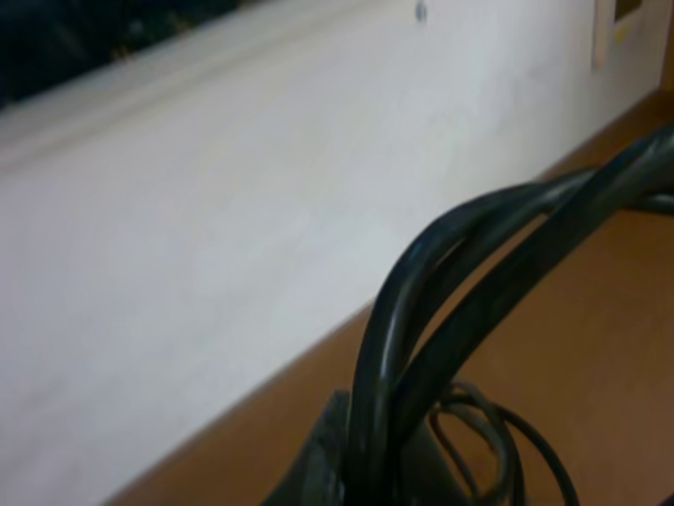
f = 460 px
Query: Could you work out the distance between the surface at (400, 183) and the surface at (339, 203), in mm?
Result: It comes to 95 mm.
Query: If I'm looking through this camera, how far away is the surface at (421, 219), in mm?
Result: The surface at (421, 219) sits about 644 mm away.
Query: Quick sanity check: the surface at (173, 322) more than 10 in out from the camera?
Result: Yes.
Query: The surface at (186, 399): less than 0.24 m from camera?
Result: No.
